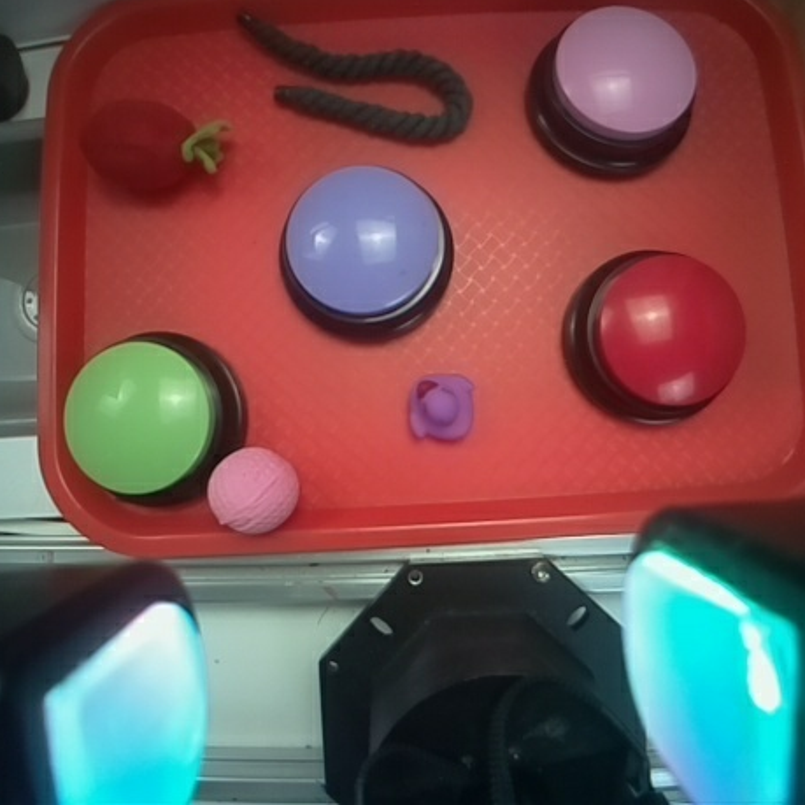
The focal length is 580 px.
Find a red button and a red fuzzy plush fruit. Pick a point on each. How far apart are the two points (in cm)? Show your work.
Red button: at (658, 330), depth ≈ 25.7 cm
Red fuzzy plush fruit: at (142, 144), depth ≈ 26.4 cm
Difference across the image ≈ 25.3 cm
Depth difference = 26.4 - 25.7 = 0.7 cm
Total distance = √(difference across the image² + depth difference²) = √(25.3² + 0.7²) = 25.3 cm
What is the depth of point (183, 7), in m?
0.286
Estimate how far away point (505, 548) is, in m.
0.277
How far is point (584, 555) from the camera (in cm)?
27.9
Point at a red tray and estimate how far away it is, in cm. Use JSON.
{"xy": [453, 520], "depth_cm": 27.6}
